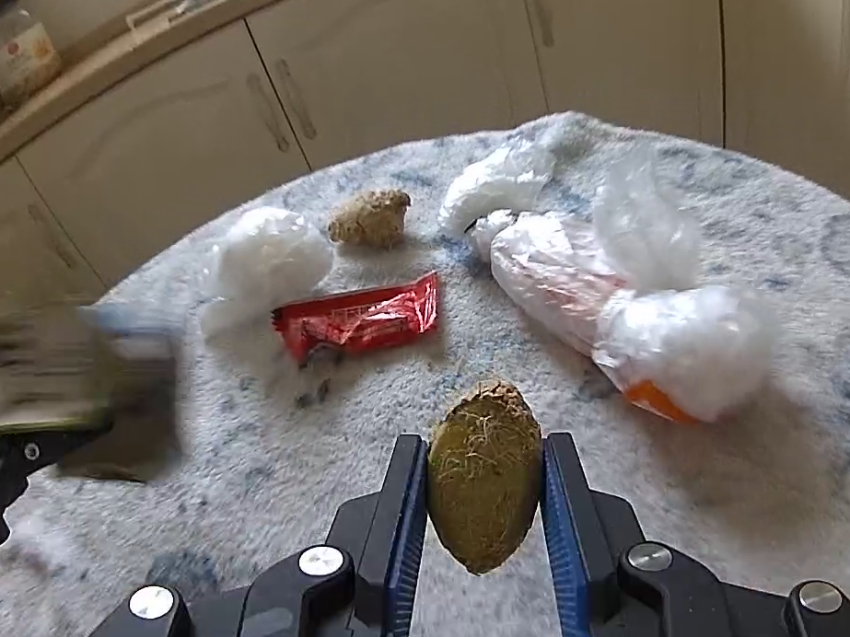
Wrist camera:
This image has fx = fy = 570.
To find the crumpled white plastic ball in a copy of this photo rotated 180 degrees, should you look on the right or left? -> Right.
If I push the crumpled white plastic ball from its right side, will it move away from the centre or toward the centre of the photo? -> Away from the centre.
